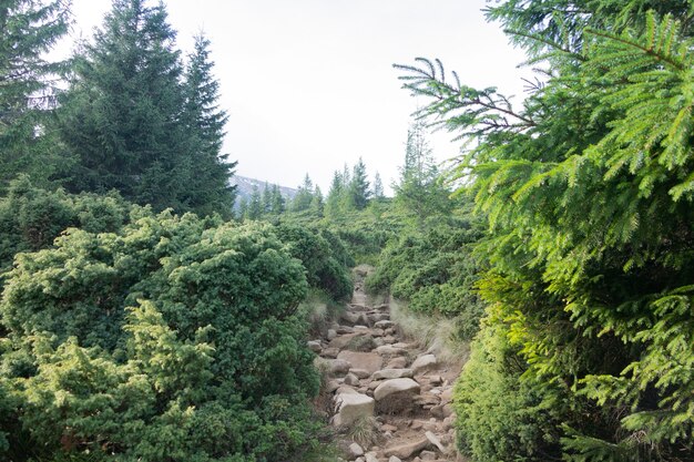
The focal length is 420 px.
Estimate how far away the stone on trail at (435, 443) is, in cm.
537.1
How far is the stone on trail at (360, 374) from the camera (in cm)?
752.7
